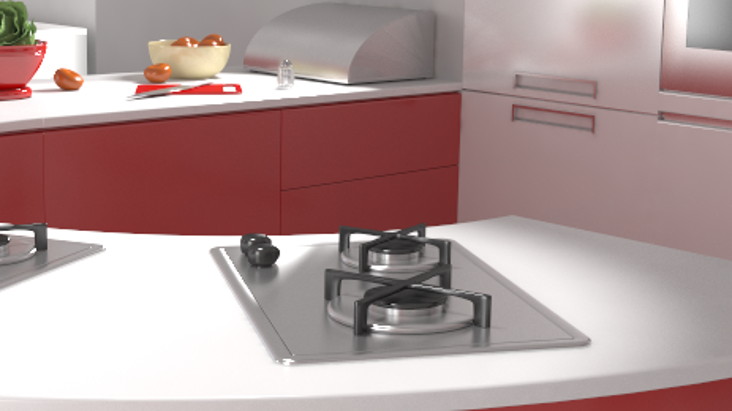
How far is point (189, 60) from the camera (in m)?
3.442
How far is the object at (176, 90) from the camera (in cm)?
315.6
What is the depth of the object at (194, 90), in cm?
320.8
